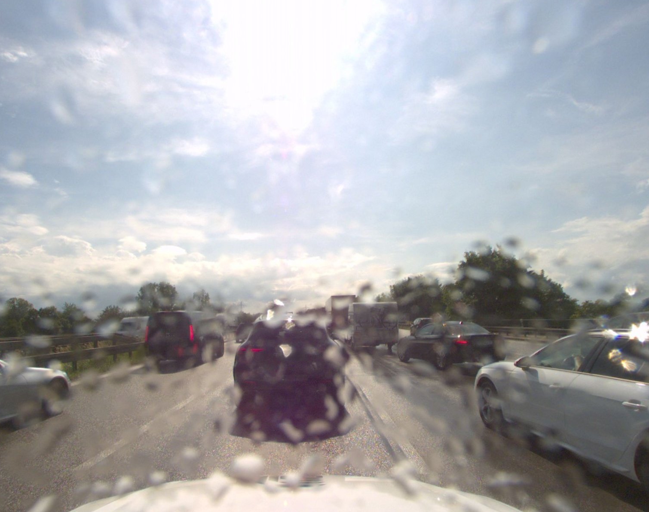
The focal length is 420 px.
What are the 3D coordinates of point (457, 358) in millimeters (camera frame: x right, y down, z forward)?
(3695, 2875, 11878)

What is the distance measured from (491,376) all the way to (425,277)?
7014 cm

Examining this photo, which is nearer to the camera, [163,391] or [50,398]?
[50,398]

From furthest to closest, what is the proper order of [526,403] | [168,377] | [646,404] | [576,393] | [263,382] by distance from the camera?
[168,377]
[263,382]
[526,403]
[576,393]
[646,404]

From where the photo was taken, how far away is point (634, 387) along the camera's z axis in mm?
3596

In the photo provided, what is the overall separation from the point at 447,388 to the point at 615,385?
18.1 feet

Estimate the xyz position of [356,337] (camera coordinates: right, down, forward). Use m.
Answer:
(1.47, 3.89, 19.89)

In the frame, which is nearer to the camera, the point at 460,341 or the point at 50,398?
the point at 50,398

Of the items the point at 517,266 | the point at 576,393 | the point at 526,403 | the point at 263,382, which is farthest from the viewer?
the point at 517,266

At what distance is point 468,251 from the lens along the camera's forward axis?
156 ft

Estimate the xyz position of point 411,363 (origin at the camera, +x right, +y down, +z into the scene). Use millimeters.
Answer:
(2854, 3607, 13974)

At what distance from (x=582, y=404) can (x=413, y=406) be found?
337cm

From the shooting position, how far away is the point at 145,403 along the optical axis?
7132 mm

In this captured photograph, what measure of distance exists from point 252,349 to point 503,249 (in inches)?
1714

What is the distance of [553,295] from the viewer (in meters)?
43.7

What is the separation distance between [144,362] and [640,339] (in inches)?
605

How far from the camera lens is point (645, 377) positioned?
381cm

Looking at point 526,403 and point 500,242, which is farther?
point 500,242

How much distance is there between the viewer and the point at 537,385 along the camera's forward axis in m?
4.75

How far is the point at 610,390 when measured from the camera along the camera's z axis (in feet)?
12.4

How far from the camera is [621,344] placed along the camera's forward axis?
4007 millimetres

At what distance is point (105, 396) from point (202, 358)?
628 centimetres

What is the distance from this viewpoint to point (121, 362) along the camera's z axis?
1370 cm
